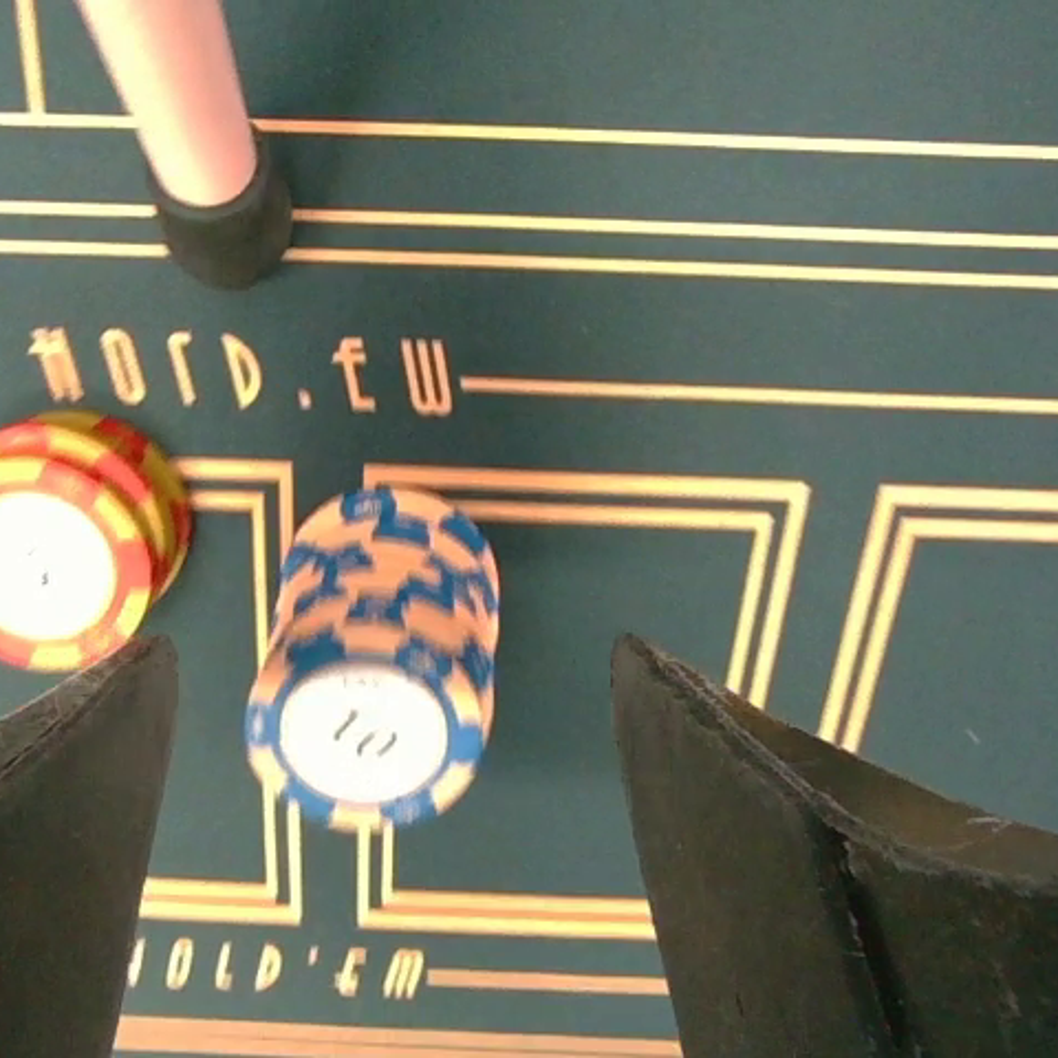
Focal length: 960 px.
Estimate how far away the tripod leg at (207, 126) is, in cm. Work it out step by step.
Physical size ≈ 1.4 cm
Edge pixels: (143, 151), (248, 111)
Size in pixels = sqrt((248 - 143)^2 + (151 - 111)^2) = 112 px
Depth = focal length * physical size / size in pixels = 960 * 1.4 / 112 = 12.0 cm
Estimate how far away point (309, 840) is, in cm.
20.5
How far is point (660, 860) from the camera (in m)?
0.123
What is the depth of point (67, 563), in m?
0.163
